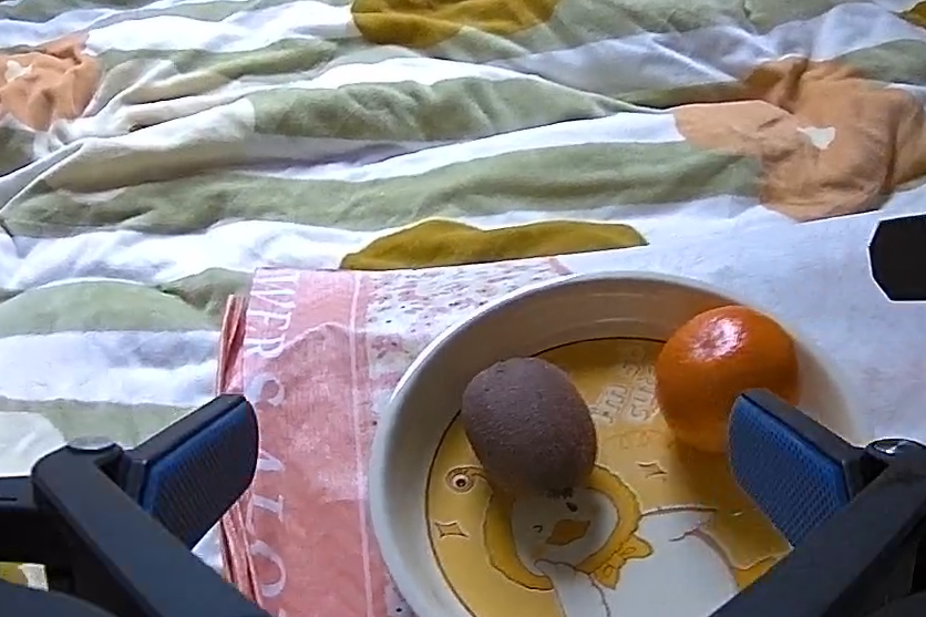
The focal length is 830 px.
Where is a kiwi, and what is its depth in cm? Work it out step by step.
Position in the image: (530, 425)
Endpoints: (476, 458), (585, 403)
Apparent span = √((585 - 476)² + (458 - 403)²) = 122 px
True span ≈ 4.8 cm
Depth = focal length · true span / apparent span = 830 · 4.8 / 122 = 32.7 cm
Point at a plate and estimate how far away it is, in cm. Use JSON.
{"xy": [395, 446], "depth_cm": 31.8}
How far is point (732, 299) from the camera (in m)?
0.36
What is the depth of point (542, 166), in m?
0.76
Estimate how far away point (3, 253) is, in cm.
75.0
